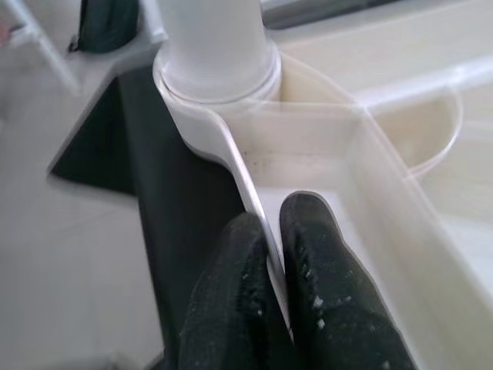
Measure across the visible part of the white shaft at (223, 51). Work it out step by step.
Actual size ≈ 4.7 cm
Endpoints: (169, 51), (276, 51)
Size in pixels = 276 - 169 = 107 px
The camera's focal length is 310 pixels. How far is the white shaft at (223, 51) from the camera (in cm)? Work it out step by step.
Depth = focal length * actual size / size in pixels = 310 * 4.7 / 107 = 13.6 cm
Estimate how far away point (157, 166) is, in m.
0.166
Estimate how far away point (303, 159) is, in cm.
16.4
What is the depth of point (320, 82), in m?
0.158
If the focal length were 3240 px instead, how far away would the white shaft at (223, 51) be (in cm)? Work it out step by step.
Depth = focal length * actual size / size in pixels = 3240 * 4.7 / 107 = 142.3 cm
